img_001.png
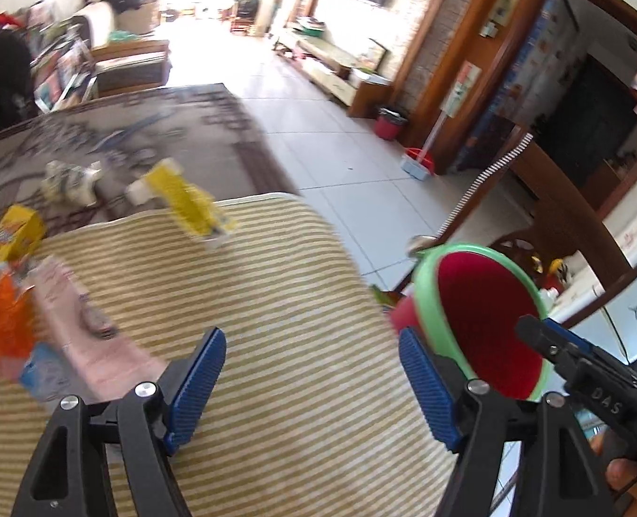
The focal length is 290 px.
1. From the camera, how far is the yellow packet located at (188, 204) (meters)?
0.27
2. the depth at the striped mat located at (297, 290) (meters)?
0.30
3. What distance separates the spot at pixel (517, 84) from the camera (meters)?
1.68
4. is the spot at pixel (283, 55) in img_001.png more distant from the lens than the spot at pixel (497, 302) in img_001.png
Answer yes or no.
Yes.
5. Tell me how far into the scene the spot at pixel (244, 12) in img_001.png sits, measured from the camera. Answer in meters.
3.21
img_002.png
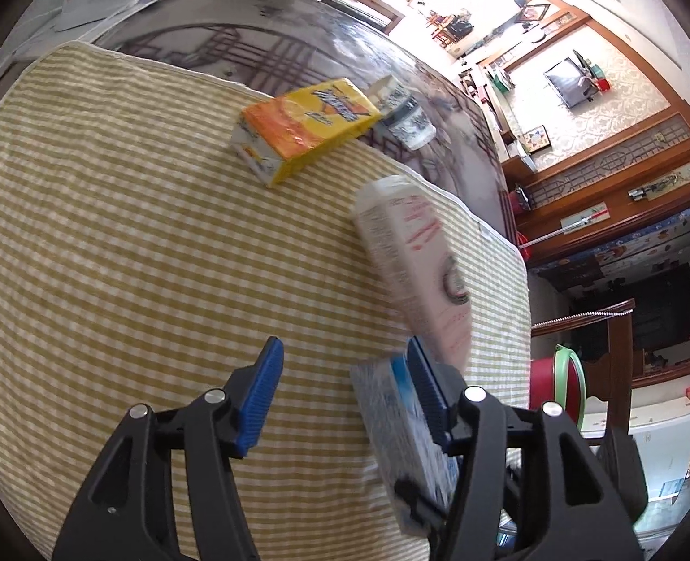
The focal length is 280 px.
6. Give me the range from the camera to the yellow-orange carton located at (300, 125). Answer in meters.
0.18
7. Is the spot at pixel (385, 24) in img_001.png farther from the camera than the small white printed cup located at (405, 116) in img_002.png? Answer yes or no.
Yes.
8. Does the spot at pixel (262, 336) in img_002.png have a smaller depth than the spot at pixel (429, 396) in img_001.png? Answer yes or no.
No.
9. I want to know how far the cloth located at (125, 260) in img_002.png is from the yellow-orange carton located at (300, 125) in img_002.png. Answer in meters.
0.15
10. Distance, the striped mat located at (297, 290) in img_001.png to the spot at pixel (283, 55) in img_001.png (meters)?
3.73
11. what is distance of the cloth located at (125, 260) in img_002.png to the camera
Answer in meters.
0.13
